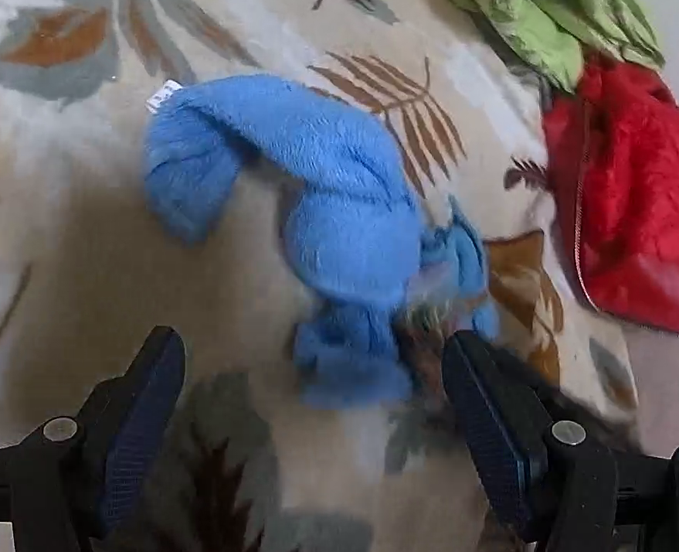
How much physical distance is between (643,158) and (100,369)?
0.406m

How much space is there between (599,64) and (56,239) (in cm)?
50.6

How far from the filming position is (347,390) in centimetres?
19.2

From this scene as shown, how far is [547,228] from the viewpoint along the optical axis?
0.373 m

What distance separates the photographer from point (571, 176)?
367 millimetres

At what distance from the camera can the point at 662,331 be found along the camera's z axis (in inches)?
13.37

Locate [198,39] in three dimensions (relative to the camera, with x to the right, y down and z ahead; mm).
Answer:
(-68, -113, 204)

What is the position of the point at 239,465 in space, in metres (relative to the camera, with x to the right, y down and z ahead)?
(-0.036, 0.071, 0.164)

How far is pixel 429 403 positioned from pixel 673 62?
2.136 ft

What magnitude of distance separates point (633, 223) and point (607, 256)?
3.5 centimetres

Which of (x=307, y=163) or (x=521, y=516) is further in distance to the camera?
(x=307, y=163)

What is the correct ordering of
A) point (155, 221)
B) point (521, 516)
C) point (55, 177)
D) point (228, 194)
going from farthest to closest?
point (228, 194) > point (155, 221) > point (55, 177) > point (521, 516)

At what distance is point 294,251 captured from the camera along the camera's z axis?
184 millimetres

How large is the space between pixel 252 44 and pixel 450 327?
0.569 feet

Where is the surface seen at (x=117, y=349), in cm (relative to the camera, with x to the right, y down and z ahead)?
(-7.5, 2.7, 14.9)

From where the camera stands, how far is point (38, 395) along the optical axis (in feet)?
0.415

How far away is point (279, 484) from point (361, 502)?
0.042 meters

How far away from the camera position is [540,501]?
0.071 metres

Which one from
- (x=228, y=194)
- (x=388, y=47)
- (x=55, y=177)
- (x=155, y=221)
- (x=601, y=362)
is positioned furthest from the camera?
(x=601, y=362)

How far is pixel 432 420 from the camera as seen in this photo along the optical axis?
0.230 m

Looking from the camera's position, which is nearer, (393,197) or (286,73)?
(393,197)

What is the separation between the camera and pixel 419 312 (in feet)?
0.666

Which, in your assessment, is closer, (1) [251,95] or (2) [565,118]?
(1) [251,95]
